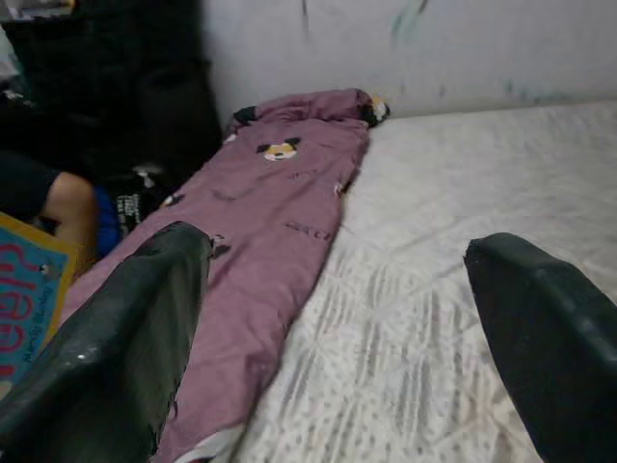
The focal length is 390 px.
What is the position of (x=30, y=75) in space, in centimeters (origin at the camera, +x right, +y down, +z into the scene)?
(-73.5, -39.9, 103.4)

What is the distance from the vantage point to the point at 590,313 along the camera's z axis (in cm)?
6.4

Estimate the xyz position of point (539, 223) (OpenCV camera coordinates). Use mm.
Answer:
(390, -7, 665)

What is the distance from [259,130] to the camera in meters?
1.23

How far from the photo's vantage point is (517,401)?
0.270 ft

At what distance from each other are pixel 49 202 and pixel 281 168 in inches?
23.86

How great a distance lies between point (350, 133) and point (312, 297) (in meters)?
0.62

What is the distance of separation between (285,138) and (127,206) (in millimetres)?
578

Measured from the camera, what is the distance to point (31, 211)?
100.2 cm

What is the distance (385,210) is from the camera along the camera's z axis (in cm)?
79.1

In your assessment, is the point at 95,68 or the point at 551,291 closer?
the point at 551,291

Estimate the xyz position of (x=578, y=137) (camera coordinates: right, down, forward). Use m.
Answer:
(0.621, -0.207, 0.905)

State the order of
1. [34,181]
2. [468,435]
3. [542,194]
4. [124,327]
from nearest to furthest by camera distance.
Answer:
[124,327] < [468,435] < [542,194] < [34,181]

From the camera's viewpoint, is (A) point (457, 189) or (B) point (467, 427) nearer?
(B) point (467, 427)

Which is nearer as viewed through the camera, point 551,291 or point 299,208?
point 551,291

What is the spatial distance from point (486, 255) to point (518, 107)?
1233mm

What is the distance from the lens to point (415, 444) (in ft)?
1.31

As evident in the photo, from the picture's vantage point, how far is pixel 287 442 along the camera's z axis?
42.7 cm

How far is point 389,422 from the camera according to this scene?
1.386 feet

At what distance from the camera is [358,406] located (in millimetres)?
446

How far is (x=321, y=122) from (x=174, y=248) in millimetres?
1161

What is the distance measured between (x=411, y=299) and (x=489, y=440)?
0.695 ft

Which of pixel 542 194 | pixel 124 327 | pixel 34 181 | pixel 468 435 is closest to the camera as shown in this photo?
pixel 124 327
